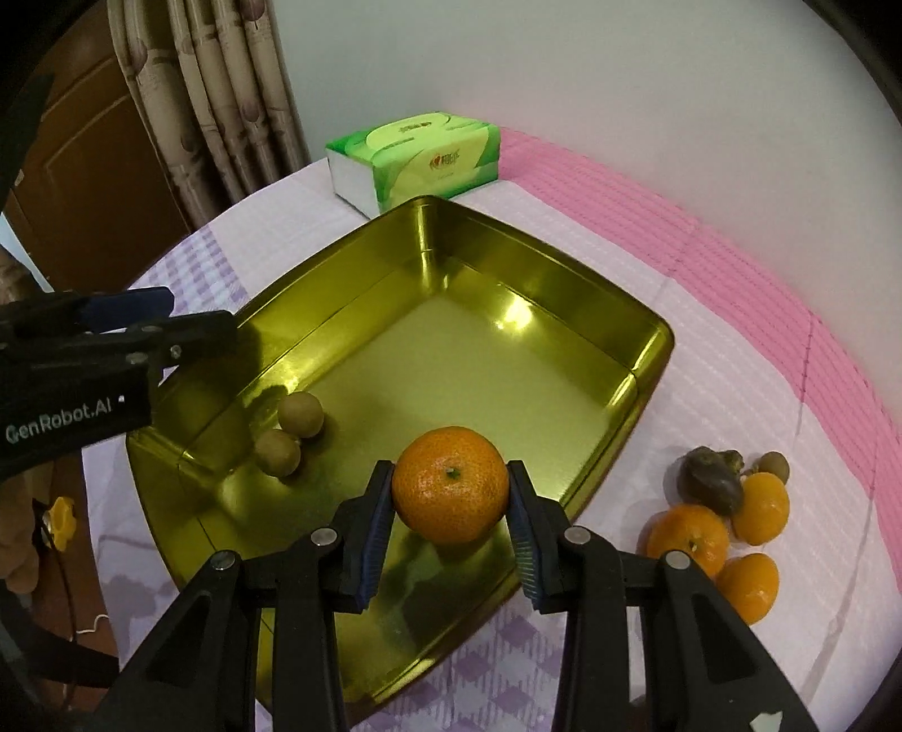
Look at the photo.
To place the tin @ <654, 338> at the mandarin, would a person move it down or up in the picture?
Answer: Down
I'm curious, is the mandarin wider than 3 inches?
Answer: Nope
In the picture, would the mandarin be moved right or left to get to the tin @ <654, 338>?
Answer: Right
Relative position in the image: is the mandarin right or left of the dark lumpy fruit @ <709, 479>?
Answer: Left
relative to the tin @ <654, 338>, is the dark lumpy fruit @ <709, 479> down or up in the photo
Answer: Down
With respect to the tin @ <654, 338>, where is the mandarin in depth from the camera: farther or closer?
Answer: Closer
